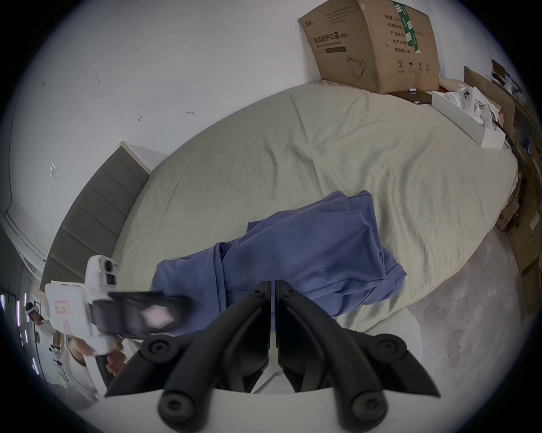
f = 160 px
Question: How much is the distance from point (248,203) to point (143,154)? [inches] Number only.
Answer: 49.6

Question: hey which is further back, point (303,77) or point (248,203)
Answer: point (303,77)

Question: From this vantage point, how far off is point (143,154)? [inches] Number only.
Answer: 37.8

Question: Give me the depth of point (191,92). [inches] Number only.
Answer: 29.6

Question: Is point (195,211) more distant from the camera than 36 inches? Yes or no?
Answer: no

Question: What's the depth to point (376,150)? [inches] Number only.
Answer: 10.6

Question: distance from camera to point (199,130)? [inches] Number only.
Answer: 38.1

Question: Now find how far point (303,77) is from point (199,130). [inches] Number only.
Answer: 32.1

